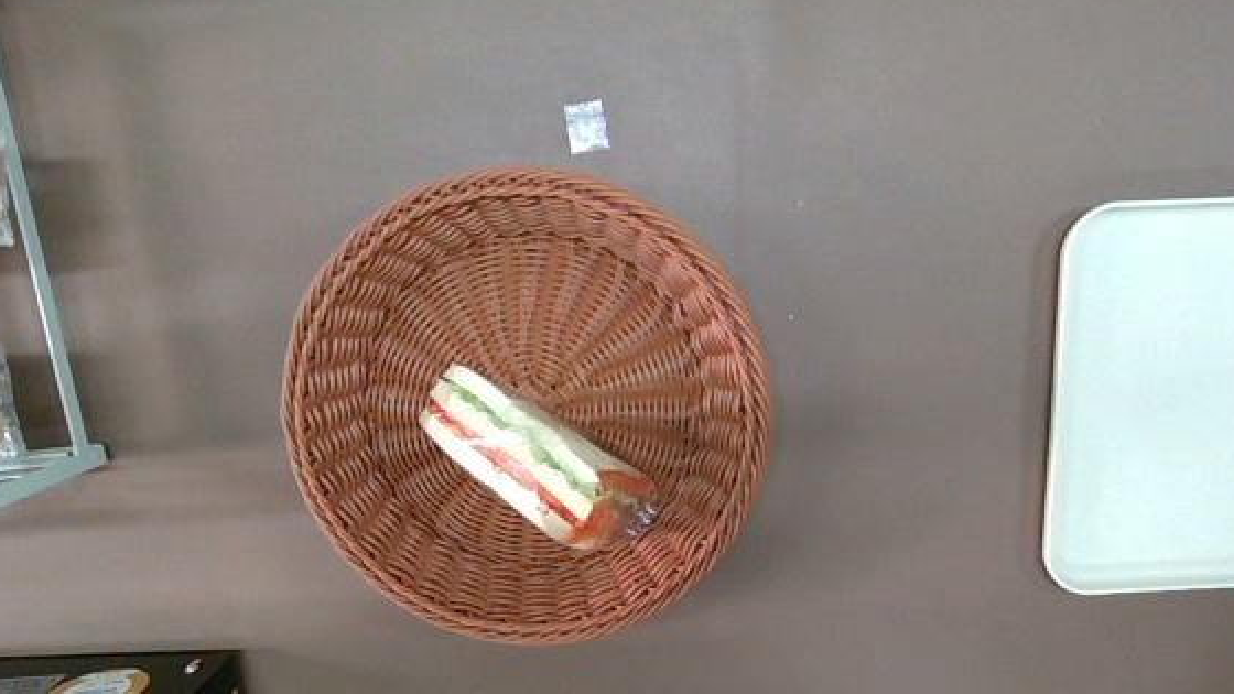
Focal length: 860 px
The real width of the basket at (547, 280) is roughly 293 mm.
